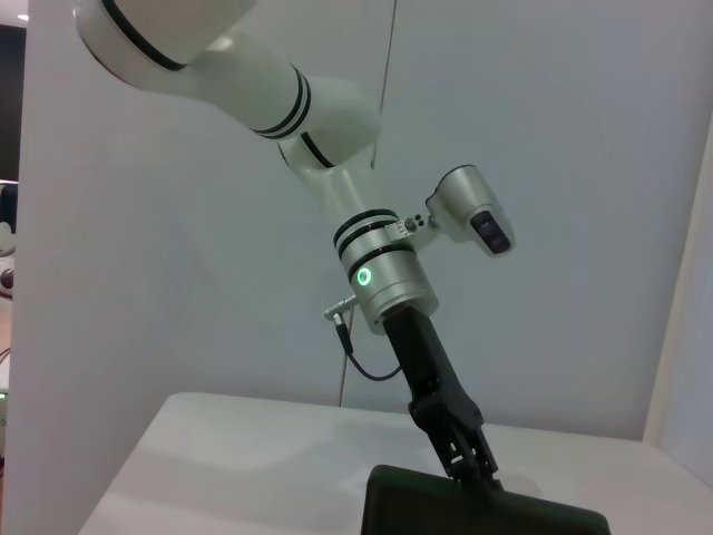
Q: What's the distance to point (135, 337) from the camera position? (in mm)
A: About 678mm.
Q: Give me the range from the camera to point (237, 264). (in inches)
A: About 26.7in.
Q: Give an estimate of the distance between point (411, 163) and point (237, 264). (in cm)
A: About 20.2cm.
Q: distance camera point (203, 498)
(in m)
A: About 0.488m.
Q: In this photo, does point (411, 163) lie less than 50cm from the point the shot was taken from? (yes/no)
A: No.
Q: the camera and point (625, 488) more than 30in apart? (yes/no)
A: No.
